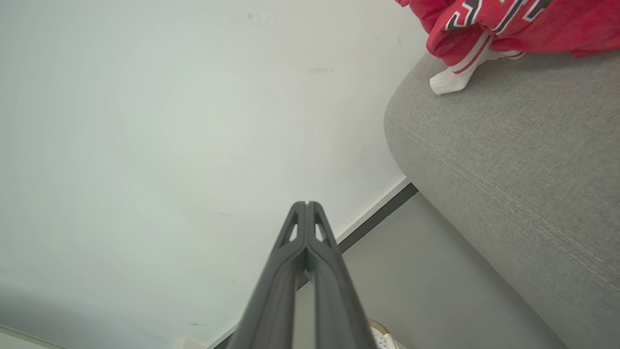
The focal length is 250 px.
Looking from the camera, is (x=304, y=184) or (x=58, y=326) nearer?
(x=304, y=184)

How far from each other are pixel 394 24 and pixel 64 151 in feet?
2.538

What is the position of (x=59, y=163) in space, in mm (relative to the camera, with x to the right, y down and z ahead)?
(-588, -26, 552)

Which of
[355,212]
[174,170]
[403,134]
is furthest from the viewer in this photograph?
[355,212]

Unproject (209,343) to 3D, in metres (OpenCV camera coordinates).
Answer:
(-0.397, 0.665, 0.903)

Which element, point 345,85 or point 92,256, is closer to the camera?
point 345,85

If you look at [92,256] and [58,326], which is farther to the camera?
[58,326]

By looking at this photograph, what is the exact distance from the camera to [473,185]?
0.238 m

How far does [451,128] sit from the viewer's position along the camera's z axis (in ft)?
0.908

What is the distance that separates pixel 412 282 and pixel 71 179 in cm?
85.1

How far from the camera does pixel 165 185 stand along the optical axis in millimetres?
606

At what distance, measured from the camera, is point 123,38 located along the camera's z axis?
47.1 cm

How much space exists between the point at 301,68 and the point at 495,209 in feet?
1.465

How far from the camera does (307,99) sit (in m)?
0.561

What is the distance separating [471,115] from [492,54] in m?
0.064

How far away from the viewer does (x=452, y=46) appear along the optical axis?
0.776ft

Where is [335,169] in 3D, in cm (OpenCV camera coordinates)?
(6.4, -1.3, 64.5)

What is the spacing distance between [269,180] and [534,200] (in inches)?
20.91

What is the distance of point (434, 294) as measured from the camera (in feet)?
1.643

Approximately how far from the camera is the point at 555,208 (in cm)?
16.5

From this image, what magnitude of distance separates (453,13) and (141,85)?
1.826 feet

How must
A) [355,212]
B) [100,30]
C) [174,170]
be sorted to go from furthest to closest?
[355,212] > [174,170] > [100,30]

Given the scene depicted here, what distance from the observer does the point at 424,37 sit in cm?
53.2
